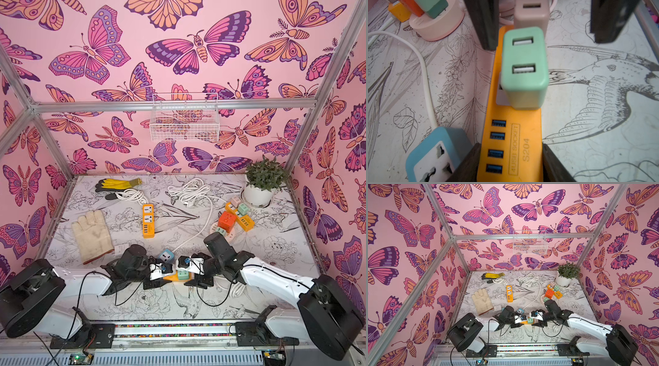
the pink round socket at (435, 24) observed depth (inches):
7.1
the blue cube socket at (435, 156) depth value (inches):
3.5
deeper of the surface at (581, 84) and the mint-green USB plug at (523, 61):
surface at (581, 84)
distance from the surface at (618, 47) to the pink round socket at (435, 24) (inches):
10.7
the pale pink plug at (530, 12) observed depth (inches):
3.1
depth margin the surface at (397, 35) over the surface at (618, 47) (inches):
4.5
